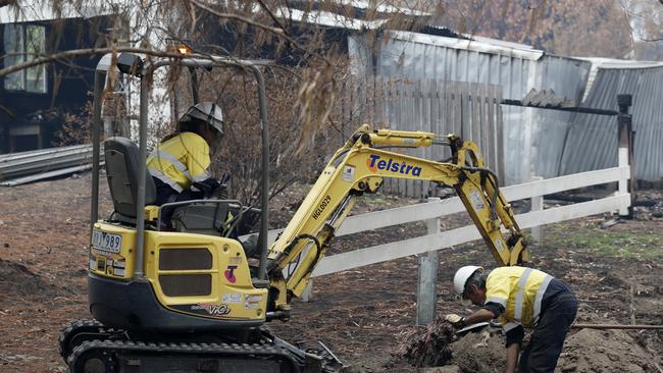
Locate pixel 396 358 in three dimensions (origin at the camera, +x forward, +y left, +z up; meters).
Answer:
(17.57, -0.58, -1.55)

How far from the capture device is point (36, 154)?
135 feet

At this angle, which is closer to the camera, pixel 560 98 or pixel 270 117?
pixel 270 117

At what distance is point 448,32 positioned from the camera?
45.4 m

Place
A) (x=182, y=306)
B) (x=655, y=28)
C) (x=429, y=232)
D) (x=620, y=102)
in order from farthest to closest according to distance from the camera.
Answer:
(x=655, y=28), (x=620, y=102), (x=429, y=232), (x=182, y=306)

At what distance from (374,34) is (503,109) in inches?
873

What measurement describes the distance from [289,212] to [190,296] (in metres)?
16.1

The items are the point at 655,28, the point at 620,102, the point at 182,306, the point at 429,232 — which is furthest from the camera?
the point at 655,28

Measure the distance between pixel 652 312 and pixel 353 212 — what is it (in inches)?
447

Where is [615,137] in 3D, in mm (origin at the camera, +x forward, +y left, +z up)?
(41144, -5993, 1044)

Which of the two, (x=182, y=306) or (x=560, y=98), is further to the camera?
(x=560, y=98)

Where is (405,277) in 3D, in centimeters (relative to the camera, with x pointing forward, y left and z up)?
(2558, -97, -120)

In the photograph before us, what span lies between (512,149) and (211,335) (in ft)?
78.5

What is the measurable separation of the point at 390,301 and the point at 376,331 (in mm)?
2478

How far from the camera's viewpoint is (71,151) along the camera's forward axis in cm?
4100

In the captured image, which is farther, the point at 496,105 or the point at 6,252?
the point at 496,105

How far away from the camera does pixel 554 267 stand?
86.6 ft

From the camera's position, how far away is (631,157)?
32.8m

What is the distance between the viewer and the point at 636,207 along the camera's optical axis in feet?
121

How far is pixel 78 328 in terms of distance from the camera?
16.0 m

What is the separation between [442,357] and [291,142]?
912cm

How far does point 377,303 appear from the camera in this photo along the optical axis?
22.4m

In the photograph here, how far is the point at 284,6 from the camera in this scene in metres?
16.9
